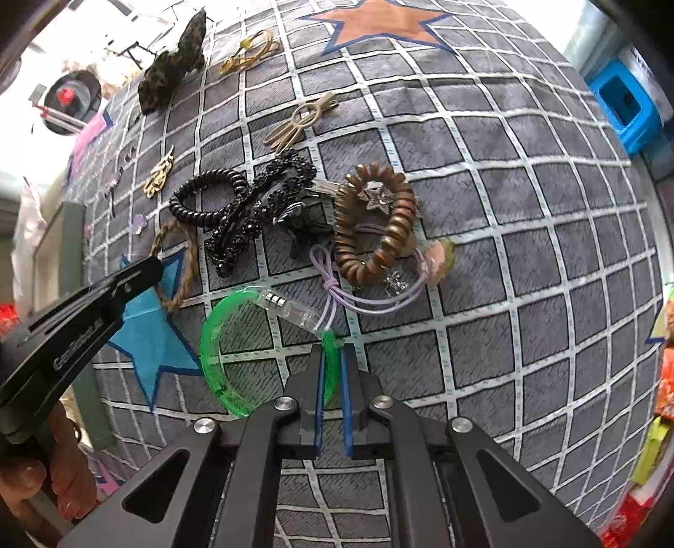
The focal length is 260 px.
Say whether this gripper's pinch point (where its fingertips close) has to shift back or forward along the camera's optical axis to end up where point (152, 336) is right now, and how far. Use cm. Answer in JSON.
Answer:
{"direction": "forward", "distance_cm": 3.2}

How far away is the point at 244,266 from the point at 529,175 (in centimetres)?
18.2

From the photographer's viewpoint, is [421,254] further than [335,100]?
No

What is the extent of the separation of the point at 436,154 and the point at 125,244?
250mm

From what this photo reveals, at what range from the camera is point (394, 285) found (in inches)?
4.77

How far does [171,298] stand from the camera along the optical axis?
158mm

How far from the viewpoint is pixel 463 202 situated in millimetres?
121

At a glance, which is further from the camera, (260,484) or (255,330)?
(255,330)

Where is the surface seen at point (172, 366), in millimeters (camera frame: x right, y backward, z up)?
(-114, -156, -57)

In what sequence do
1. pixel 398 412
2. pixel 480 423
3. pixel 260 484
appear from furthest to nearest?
pixel 480 423, pixel 398 412, pixel 260 484

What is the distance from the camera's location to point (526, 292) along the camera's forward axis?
0.366 feet

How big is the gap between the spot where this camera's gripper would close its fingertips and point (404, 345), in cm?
3.7

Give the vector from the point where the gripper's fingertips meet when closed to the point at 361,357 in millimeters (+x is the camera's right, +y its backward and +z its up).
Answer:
(15, -1, 1)

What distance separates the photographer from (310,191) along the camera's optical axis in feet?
0.432

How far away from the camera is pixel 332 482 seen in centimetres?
12.8

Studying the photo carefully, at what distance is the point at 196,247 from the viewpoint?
0.506 feet

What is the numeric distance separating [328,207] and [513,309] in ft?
0.376

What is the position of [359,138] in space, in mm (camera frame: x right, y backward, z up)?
(17, -134, 88)

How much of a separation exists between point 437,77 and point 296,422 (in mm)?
212

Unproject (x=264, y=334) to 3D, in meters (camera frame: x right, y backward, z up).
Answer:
(-0.037, -0.141, -0.026)

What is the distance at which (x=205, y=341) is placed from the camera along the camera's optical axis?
12.9cm

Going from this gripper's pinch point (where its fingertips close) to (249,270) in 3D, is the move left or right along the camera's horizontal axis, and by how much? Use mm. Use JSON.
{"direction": "left", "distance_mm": 48}

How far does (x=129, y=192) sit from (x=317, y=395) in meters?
0.247

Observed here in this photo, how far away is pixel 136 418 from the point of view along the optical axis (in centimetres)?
16.7

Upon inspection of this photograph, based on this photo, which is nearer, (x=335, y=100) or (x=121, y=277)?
(x=121, y=277)

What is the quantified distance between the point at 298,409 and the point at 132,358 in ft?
0.616

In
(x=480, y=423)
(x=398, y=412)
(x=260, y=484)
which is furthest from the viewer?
(x=480, y=423)
